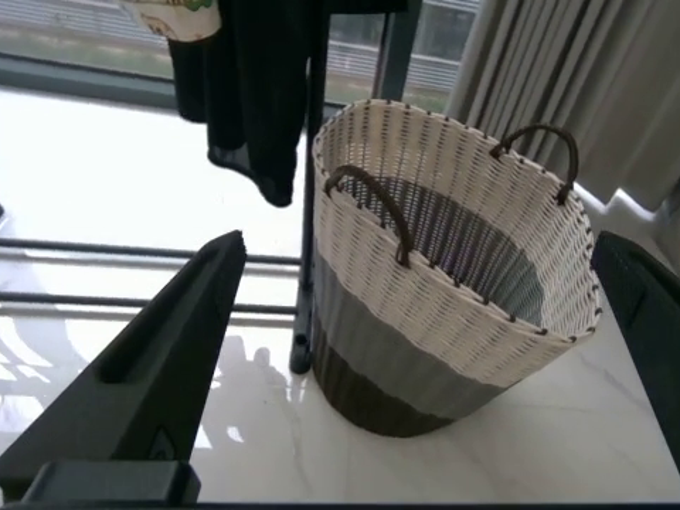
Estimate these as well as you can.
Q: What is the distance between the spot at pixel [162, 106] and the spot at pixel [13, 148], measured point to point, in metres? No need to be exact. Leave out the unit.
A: 0.39
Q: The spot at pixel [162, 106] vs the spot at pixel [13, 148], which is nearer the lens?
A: spot at pixel [13, 148]
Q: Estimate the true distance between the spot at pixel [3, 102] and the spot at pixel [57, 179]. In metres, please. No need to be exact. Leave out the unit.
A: 0.39
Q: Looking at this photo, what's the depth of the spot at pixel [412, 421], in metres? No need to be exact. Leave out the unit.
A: 0.74
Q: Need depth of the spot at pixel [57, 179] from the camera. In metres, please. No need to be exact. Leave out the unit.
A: 1.10
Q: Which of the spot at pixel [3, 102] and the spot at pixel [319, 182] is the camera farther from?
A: spot at pixel [3, 102]
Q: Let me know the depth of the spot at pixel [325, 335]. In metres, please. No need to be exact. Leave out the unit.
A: 0.76
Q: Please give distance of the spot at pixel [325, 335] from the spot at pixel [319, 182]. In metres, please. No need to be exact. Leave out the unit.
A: 0.28
